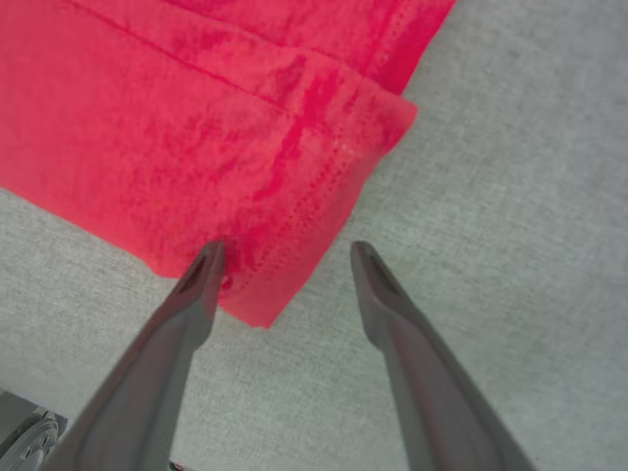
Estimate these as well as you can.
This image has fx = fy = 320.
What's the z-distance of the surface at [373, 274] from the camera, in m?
About 0.093 metres.

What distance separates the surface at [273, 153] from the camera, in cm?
About 10.1 centimetres.

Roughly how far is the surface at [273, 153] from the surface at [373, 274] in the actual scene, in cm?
About 4.9 centimetres.

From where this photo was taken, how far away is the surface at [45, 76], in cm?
About 9.3 centimetres.

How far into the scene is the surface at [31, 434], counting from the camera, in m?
About 0.306 metres.

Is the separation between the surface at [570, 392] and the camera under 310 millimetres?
Yes.

